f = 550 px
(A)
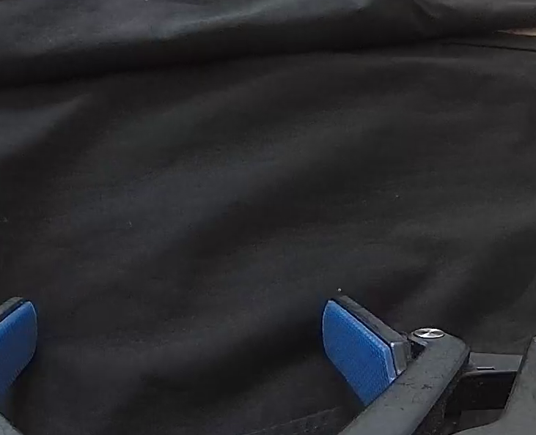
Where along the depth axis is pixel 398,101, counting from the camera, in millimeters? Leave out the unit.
238
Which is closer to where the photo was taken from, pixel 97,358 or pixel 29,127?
pixel 97,358
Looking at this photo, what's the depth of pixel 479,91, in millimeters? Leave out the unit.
259
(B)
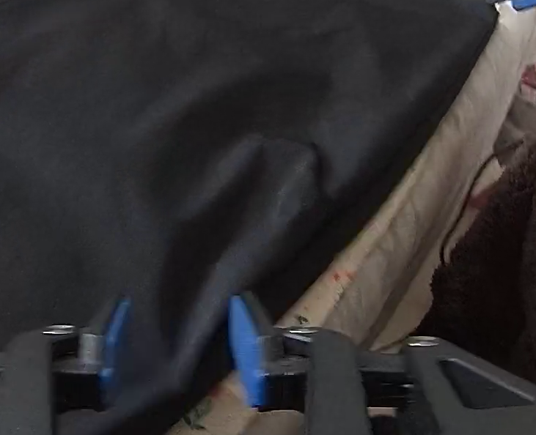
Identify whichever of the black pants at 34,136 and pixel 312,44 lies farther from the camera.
pixel 312,44
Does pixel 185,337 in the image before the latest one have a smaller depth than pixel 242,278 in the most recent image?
Yes.
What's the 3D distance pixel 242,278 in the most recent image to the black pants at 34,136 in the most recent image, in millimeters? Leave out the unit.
125
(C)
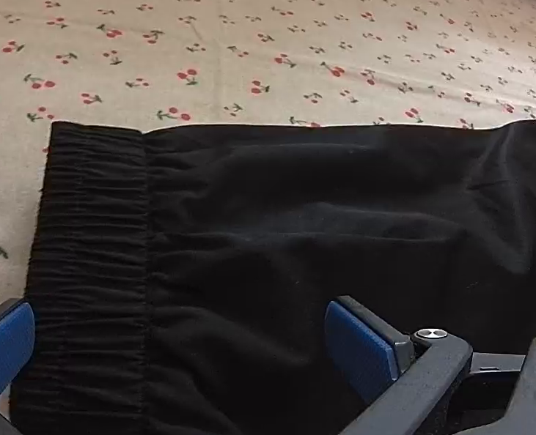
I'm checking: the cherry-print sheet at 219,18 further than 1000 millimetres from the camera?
No.
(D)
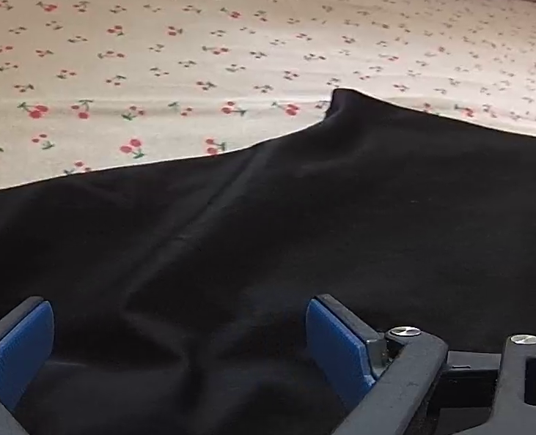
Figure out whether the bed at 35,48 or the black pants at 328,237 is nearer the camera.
black pants
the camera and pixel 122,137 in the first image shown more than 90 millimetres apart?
Yes.
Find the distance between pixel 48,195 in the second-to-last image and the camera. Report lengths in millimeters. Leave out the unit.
191
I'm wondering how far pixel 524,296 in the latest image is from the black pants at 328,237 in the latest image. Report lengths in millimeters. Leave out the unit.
111
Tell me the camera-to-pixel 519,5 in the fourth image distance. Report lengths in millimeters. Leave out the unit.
782
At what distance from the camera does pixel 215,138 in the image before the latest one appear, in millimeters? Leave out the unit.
251
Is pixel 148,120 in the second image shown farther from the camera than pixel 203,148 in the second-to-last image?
Yes.
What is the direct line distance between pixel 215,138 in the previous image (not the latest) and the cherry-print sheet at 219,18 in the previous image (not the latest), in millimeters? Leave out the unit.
181
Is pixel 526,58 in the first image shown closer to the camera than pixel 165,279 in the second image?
No.
